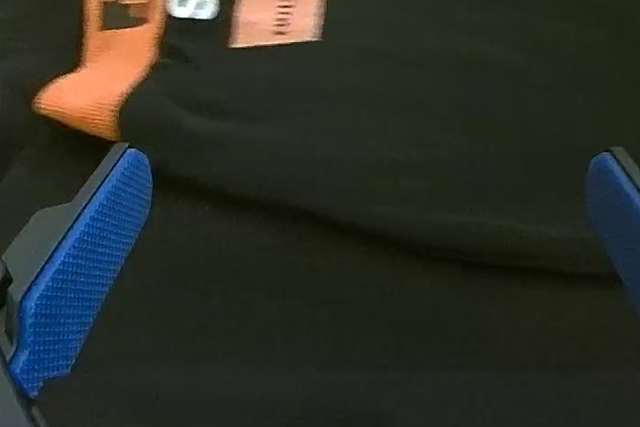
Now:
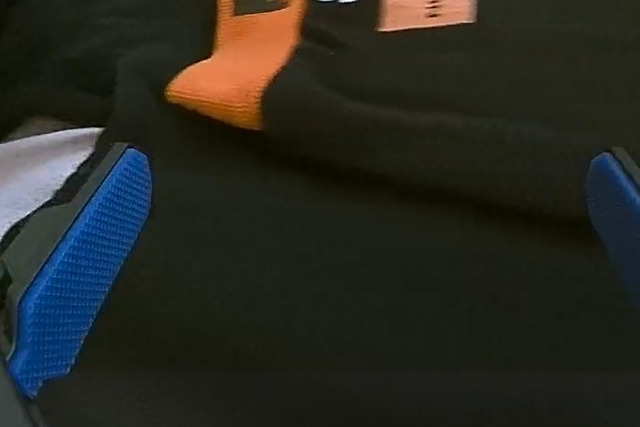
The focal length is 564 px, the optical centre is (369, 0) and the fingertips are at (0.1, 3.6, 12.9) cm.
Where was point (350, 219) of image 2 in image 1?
[192, 227]
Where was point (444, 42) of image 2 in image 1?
[287, 59]
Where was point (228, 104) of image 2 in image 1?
[88, 116]
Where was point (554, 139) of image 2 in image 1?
[382, 156]
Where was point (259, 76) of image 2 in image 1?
[117, 90]
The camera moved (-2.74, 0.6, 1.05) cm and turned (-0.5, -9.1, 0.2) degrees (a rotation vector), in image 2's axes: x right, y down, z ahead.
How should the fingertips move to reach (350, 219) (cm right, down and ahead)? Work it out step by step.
In image 1: (192, 227)
Lens distortion: too large to triangulate
Depth by eye ~ 18.6 cm
Right of the camera ~ -0.7 cm
Down from the camera ~ 7.6 cm
From the fingertips = (right, down, depth) - fingertips = (-0.7, 7.6, 18.6) - (0.1, 3.6, 12.9) = (-0.8, 4.0, 5.7) cm
Is that point where the fingertips would close? no
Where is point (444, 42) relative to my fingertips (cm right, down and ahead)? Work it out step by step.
In image 1: (287, 59)
Lens distortion: small
Without the rotation = (287, 59) rotated by (0.5, 9.1, -0.2) degrees = (377, 54)
Shift in x = 377 - 444 = -67 px
Pixels from centre = 377 - 369 = 8 px
Depth = (focal length * move right - pixels from centre * move ahead) / shift = (564 * (-2.74) - 8 * 1.05) / (-67) = (-1545.36 - 8.4) / (-67) = -1553.76 / (-67) = 23.2 cm
Right of the camera = (x - centre x) * depth / focal length = (444 - 369) * 23.2 / 564 = 3.1 cm
Down from the camera = (y - centre y) * depth / focal length = (42 - 0) * 23.2 / 564 = 1.7 cm
From the fingertips = (right, down, depth) - fingertips = (3.1, 1.7, 23.2) - (0.1, 3.6, 12.9) = (3.0, -1.9, 10.3) cm
Is that point where the fingertips would close? no
